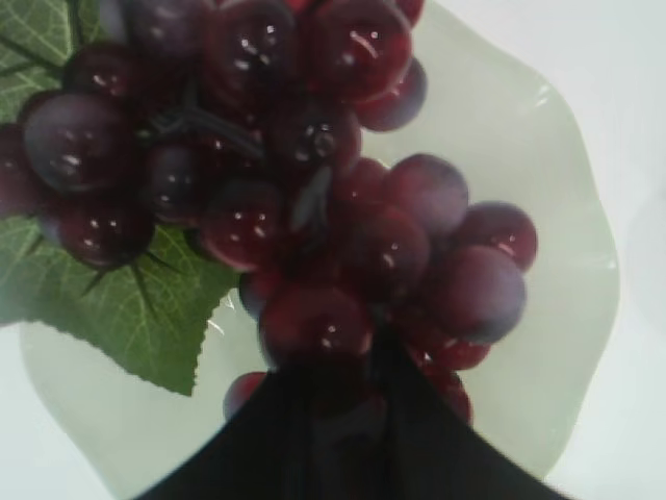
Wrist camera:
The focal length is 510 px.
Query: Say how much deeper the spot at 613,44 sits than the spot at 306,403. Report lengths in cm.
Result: Behind the spot at 306,403, at a greater camera distance, sits the spot at 613,44, by 17.0 centimeters.
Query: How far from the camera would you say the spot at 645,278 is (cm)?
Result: The spot at 645,278 sits 25.6 centimeters from the camera.
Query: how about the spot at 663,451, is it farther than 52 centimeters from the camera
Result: no
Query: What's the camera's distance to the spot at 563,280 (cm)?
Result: The spot at 563,280 appears at a camera distance of 25.3 centimeters.
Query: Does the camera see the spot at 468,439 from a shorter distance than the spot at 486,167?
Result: yes
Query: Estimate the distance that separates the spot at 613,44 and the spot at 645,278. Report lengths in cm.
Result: The direct distance between the spot at 613,44 and the spot at 645,278 works out to 11.8 centimeters.
